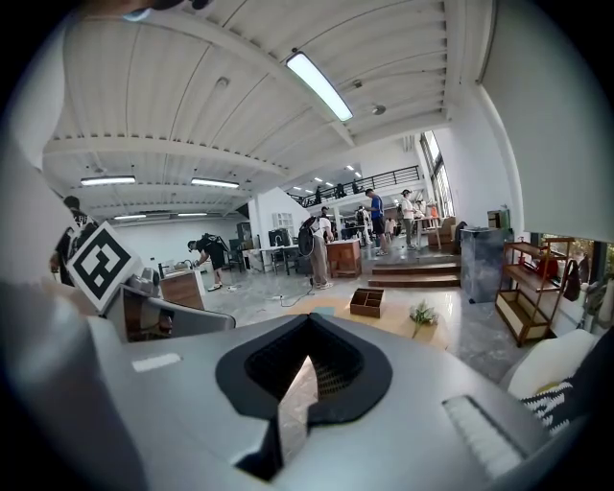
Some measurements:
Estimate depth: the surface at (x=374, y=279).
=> 222 cm
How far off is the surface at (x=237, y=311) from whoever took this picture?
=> 194 cm
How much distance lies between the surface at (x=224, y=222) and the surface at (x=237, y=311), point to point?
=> 395 cm
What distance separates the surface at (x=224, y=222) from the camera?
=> 482 cm
